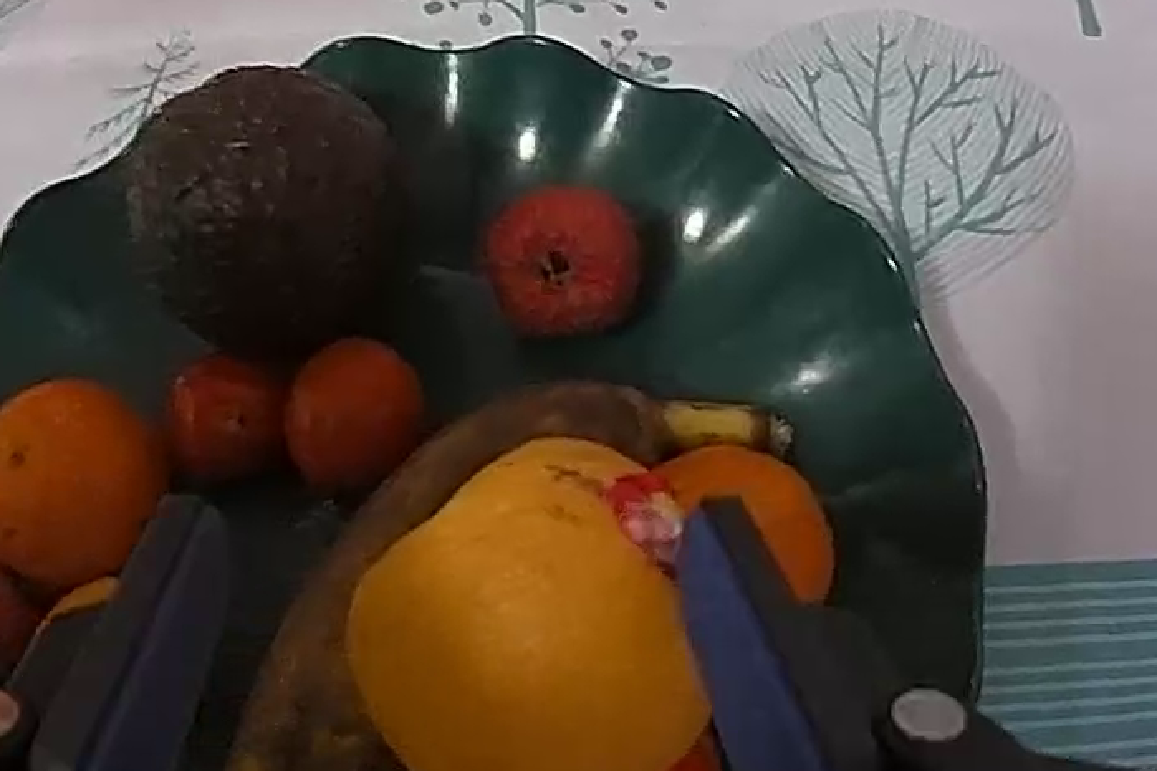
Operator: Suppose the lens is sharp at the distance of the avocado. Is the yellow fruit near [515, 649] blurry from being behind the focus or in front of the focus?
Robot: in front of the focus
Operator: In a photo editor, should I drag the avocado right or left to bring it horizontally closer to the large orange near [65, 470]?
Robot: left
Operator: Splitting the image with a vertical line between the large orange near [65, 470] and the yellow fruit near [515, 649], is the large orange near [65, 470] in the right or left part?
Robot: left
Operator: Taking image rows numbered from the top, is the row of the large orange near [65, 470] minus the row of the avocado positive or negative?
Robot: positive
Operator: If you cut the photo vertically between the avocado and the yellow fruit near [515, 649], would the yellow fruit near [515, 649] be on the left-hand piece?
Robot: no
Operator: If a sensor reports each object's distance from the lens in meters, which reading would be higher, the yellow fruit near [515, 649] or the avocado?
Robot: the avocado
